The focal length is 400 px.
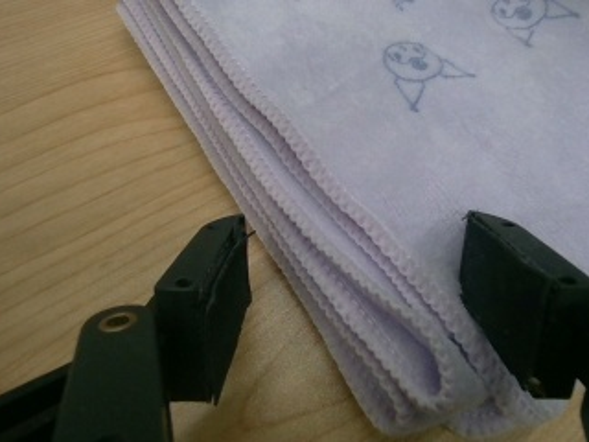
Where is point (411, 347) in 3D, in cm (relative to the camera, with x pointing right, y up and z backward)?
(2.3, -2.5, -7.8)

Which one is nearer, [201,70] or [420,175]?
[420,175]

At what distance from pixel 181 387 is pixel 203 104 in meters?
0.084

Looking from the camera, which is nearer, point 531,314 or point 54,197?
point 531,314

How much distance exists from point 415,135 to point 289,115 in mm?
35

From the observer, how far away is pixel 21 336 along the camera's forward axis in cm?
11.0

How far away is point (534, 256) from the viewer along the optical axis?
0.225 ft

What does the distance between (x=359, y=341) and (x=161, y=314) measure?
39 mm

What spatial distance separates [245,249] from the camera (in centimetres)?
9.4

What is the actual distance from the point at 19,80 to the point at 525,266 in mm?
174

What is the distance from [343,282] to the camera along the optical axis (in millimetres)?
88

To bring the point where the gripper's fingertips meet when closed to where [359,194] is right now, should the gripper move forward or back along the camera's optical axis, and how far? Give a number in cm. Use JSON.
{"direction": "back", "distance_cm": 2.3}

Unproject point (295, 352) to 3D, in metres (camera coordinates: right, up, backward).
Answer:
(0.000, -0.036, -0.108)

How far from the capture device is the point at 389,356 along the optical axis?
0.077m

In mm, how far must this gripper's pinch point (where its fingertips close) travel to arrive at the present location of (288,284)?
21

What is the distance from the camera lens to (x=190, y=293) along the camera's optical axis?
6.8 centimetres

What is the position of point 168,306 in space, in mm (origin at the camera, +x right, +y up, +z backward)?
(-21, -14, -69)

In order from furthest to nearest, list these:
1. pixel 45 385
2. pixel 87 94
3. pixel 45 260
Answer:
pixel 87 94 > pixel 45 260 > pixel 45 385

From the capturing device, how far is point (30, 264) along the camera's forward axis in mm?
119

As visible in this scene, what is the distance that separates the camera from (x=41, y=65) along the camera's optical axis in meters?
0.154

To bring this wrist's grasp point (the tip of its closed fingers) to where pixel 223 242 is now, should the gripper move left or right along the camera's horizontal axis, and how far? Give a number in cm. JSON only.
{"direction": "left", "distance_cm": 3.0}

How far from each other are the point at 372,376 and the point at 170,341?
0.134 feet

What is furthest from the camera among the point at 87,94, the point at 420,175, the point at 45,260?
the point at 87,94

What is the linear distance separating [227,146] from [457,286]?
0.073 m

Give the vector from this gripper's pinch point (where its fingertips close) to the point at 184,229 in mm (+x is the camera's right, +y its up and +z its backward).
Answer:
(-49, 5, -12)

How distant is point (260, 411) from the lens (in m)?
0.101

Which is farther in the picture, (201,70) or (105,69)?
(105,69)
